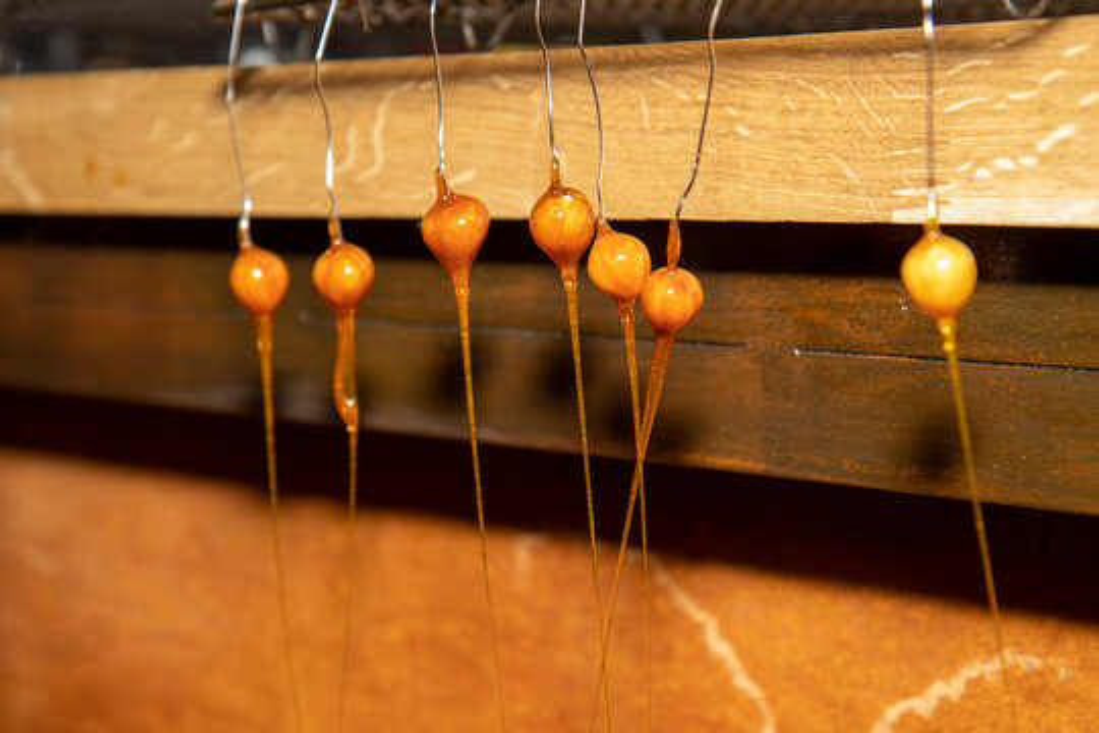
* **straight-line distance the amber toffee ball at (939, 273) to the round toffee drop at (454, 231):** 12cm
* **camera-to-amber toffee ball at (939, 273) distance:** 35cm
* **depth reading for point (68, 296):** 57cm
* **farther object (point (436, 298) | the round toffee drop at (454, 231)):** point (436, 298)
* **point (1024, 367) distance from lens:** 41cm
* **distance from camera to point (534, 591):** 53cm
